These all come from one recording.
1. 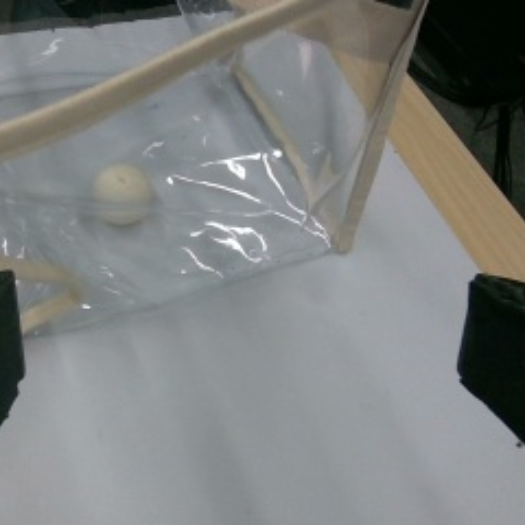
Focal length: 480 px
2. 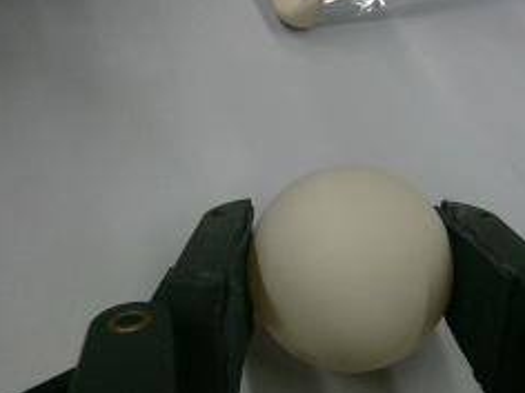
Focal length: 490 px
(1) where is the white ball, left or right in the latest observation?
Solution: right
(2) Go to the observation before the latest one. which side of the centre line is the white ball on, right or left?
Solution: left
